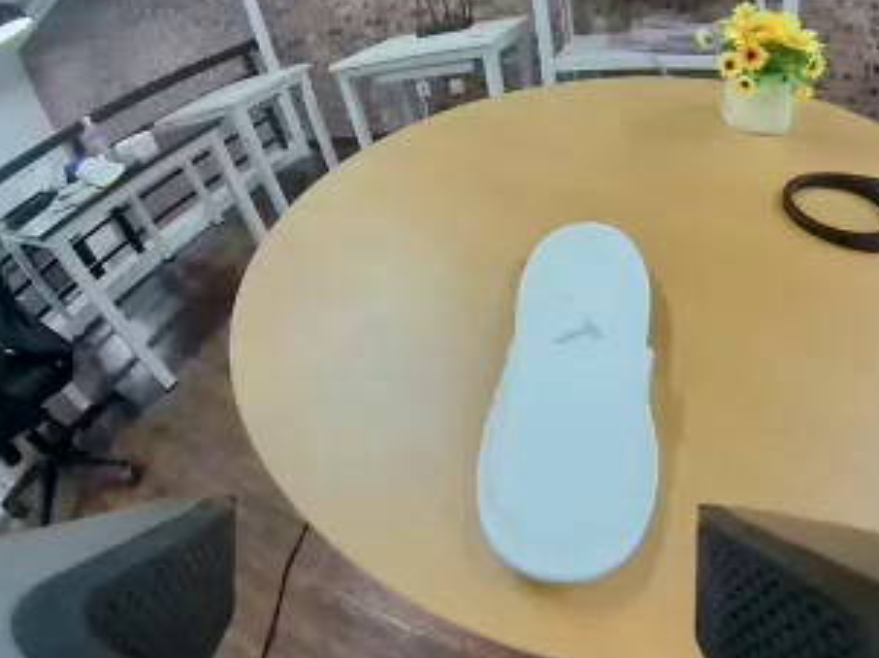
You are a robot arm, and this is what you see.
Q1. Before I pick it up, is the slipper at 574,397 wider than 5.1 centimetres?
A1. Yes

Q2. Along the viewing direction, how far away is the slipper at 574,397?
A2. 270 millimetres

